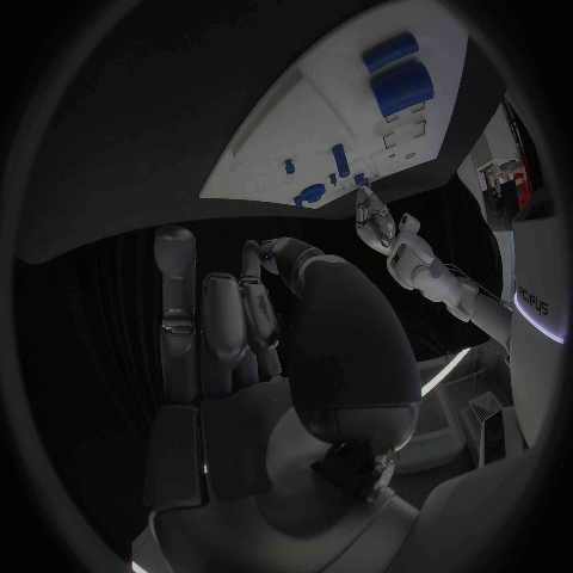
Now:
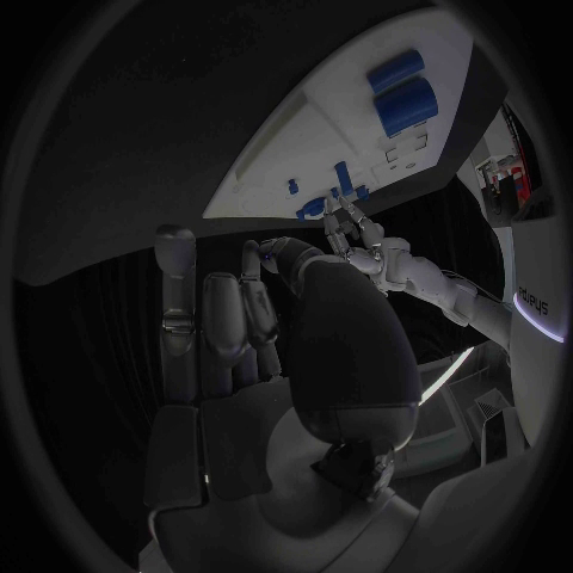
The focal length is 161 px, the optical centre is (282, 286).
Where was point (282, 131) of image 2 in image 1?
[278, 108]
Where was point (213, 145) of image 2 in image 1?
[210, 121]
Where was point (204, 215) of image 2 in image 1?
[201, 195]
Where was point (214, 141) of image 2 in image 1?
[211, 117]
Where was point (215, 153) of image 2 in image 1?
[212, 129]
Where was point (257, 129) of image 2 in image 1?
[254, 107]
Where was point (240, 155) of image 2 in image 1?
[237, 133]
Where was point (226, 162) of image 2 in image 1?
[223, 140]
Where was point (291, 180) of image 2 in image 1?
[288, 161]
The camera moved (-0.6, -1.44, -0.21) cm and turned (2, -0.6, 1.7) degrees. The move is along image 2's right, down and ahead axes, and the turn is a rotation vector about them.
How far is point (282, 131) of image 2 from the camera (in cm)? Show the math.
In image 1: (278, 108)
Lens distortion: too large to triangulate
Depth ≈ 11.3 cm
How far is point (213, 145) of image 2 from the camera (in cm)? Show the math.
In image 1: (210, 121)
Lens distortion: too large to triangulate
Depth ≈ 12.2 cm
